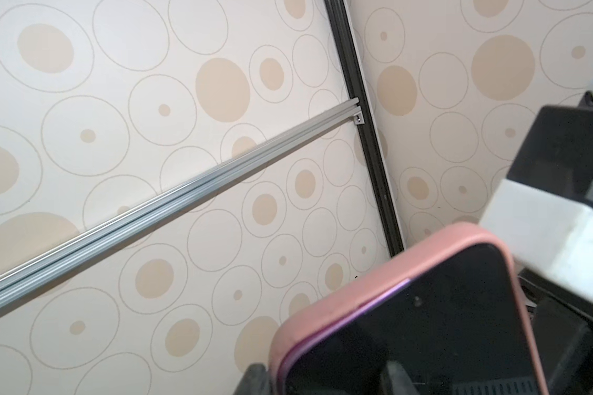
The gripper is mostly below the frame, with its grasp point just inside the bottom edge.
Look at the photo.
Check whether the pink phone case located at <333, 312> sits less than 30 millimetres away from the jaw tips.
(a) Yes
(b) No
(a)
